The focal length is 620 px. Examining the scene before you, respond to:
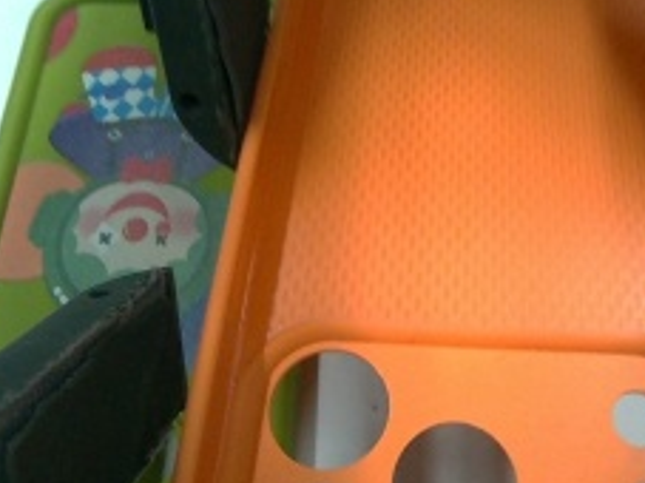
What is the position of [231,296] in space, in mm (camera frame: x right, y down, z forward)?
(-11, 7, 77)

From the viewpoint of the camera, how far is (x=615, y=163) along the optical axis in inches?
3.24

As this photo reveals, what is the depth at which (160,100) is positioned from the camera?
165mm

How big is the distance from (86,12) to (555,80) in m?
0.138

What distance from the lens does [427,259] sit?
8.1 centimetres

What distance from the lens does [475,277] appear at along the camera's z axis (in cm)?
7.9

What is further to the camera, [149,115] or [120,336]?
[149,115]

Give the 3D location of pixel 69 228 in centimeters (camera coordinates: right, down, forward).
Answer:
(-5.8, -0.3, 15.5)

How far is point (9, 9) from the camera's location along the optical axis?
19.9 centimetres

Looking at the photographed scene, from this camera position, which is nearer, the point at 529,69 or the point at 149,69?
the point at 529,69

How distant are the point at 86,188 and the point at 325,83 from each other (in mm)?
84

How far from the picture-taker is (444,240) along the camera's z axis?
0.082m

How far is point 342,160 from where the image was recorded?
9.0 cm

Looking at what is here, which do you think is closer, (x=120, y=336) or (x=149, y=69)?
(x=120, y=336)

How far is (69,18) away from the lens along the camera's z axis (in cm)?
17.9

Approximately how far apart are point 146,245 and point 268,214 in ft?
0.238

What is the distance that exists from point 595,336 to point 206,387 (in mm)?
47
